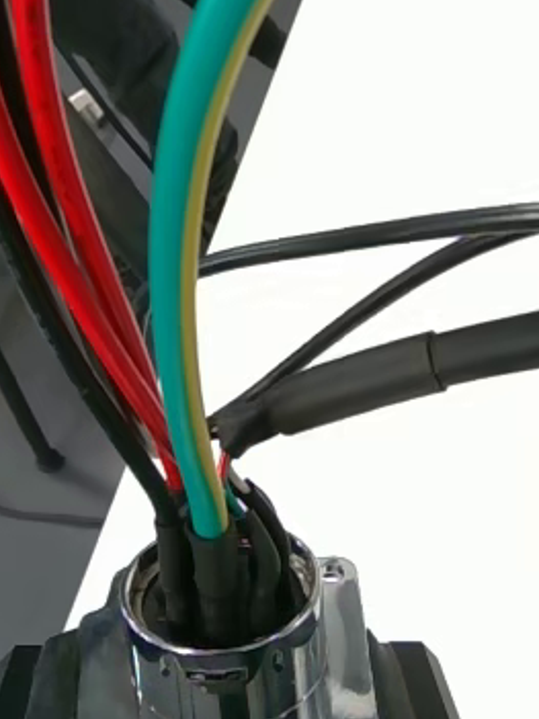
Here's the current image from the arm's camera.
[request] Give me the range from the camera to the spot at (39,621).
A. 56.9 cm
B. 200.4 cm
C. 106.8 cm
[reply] C
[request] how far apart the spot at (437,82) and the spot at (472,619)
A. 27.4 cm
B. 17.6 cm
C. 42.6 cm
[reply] A
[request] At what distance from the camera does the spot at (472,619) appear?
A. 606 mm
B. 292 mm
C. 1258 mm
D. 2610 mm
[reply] B
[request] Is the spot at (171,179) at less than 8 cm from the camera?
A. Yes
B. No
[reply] A
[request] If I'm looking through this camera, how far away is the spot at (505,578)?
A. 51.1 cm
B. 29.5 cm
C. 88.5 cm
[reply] B
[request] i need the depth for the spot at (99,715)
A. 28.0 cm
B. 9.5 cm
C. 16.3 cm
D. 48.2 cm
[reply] B
